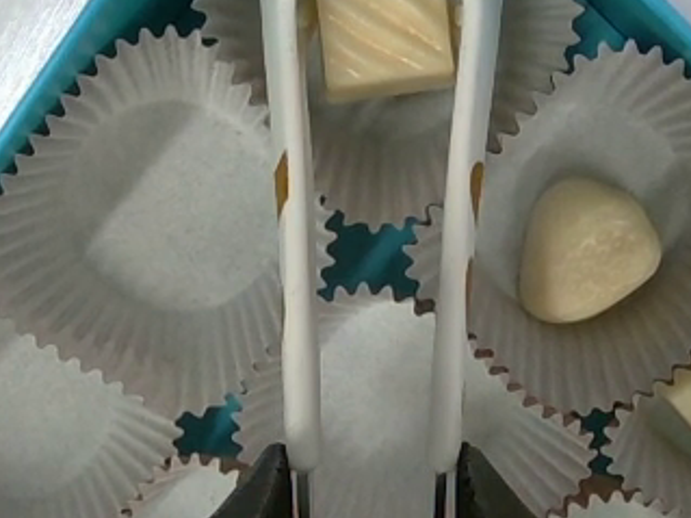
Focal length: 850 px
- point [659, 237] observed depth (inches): 7.0
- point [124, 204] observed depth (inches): 7.8
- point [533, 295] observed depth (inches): 7.3
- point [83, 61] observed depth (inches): 6.2
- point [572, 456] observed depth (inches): 7.0
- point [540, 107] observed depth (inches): 7.3
